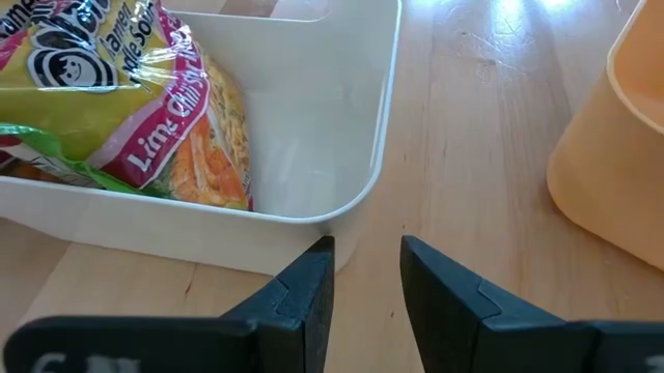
Operator: To get my fingers lined up with the green-and-yellow lime chili packet at (125,104), which way and how far do I move sideways?
Robot: 8.8 cm left
Operator: Is the tool tip left of the white tray at (311,155)? Write 1 for yes and 0 for no.
Robot: 0
Operator: Give the vertical distance between the gripper's pointing direction and the white tray at (311,155) in the hand-mounted camera view.
Robot: 0.5 cm up
Operator: Give the along-axis distance from the fingertip plane to the green-and-yellow lime chili packet at (125,104).
Robot: 3.0 cm
Operator: In image space from the wrist cam, does the gripper go up or down toward the green-and-yellow lime chili packet at (125,104)?
Robot: up
